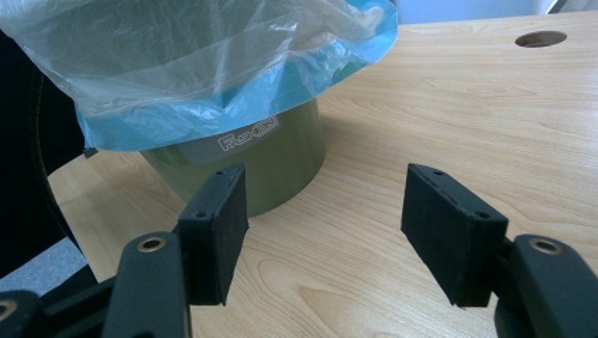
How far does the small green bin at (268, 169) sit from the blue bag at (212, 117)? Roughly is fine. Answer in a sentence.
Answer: The blue bag at (212, 117) and the small green bin at (268, 169) sit about 0.07 metres from each other.
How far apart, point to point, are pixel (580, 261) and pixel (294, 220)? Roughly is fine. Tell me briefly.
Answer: The Euclidean distance from pixel (580, 261) to pixel (294, 220) measures 0.21 metres.
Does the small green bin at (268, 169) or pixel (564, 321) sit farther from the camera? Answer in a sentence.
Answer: Comparing the small green bin at (268, 169) with pixel (564, 321), the object at greater depth is the small green bin at (268, 169).
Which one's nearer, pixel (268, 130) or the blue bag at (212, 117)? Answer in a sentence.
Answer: In the comparison between pixel (268, 130) and the blue bag at (212, 117), the closer to the camera is the blue bag at (212, 117).
